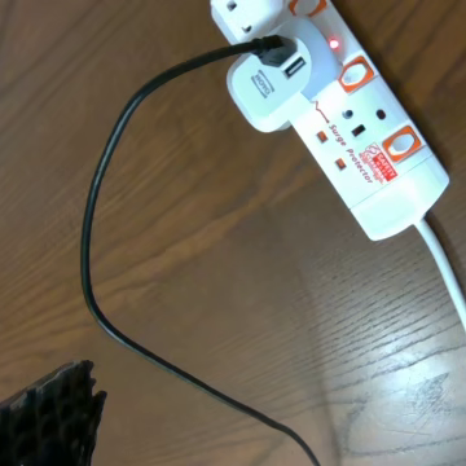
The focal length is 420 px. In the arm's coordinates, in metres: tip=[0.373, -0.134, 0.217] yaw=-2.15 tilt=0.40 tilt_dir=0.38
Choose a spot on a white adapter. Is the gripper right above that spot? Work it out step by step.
White adapter: at (325, 95)
Spot straight below the gripper: (388, 224)
Gap right in the picture ≈ -0.045 m
Gap up in the picture ≈ 0.085 m
Picture right, in the arm's axes = (cos(yaw), sin(yaw)) = (cos(-2.15), sin(-2.15)) = (-0.547, -0.837)
Picture up, in the arm's axes = (-sin(yaw), cos(yaw)) = (0.837, -0.547)
Move = gap right × picture right + gap up × picture up = -0.045 × (-0.547, -0.837) + 0.085 × (0.837, -0.547) = (0.096, -0.009) m
Target = tip + move = (0.373, -0.134) + (0.096, -0.009) = (0.469, -0.143) m
Length of the move = √(0.096² + (-0.009)²) = 0.096 m
Lined up (within 0.02 m)? 0.096 ≥ 0.02, so no
